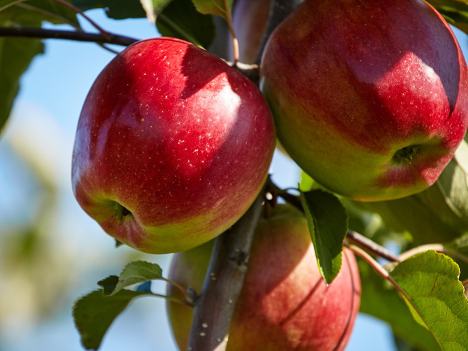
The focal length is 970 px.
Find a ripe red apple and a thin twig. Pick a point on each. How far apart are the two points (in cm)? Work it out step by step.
Ripe red apple: at (169, 146), depth ≈ 33.8 cm
Thin twig: at (10, 31), depth ≈ 39.5 cm
Gap in the image plane ≈ 8.0 cm
Depth gap = 39.5 − 33.8 = 5.7 cm
Distance = √(gap in the image plane² + depth gap²) = √(8.0² + 5.7²) = 9.8 cm
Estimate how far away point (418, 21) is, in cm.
35.4
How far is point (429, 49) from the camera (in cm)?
35.1
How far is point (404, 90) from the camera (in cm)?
34.4
